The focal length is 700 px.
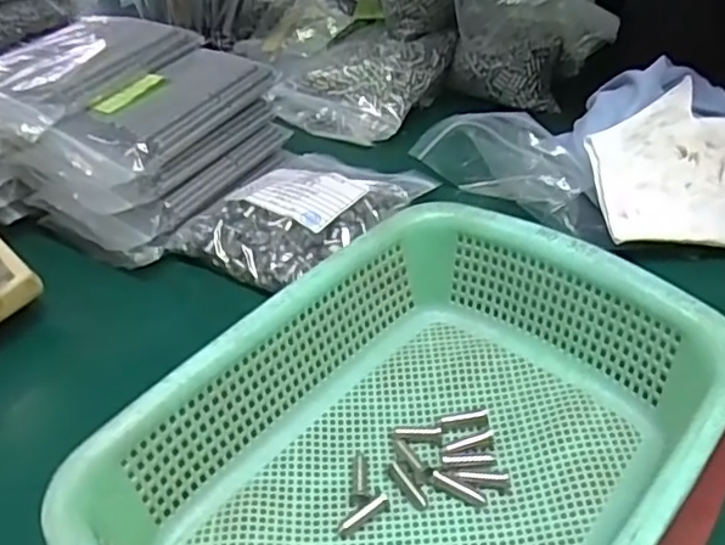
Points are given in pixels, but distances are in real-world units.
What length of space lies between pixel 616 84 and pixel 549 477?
0.32m

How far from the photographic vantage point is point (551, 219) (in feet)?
1.76

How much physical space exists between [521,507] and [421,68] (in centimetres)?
45.9

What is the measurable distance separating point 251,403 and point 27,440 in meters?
0.19

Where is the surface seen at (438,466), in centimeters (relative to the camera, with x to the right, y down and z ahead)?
(4.2, 10.6, 38.3)

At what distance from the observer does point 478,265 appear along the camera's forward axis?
439mm

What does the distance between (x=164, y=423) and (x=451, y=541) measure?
0.517 ft

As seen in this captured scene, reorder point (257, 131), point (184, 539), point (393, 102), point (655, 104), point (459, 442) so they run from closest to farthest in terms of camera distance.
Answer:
point (184, 539) < point (459, 442) < point (655, 104) < point (257, 131) < point (393, 102)

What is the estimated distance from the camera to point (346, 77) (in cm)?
68.9

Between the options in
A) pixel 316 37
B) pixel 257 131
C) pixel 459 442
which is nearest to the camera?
pixel 459 442

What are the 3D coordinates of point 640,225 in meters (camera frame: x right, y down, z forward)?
(0.196, -0.033, 0.493)

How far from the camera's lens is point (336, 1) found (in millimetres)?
787

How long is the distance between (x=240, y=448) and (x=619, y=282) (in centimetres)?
22.8

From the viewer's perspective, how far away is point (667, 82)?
533 mm

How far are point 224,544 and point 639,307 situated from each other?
0.25 metres

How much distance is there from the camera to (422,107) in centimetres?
72.9

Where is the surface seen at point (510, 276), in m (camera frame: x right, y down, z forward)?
(0.091, 0.003, 0.429)

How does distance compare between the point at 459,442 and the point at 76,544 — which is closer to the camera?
the point at 76,544

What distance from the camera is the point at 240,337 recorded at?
14.68 inches

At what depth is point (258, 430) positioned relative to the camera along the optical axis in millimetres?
397

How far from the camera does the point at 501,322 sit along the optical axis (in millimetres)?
445

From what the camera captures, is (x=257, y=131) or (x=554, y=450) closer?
(x=554, y=450)

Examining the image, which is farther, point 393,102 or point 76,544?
point 393,102
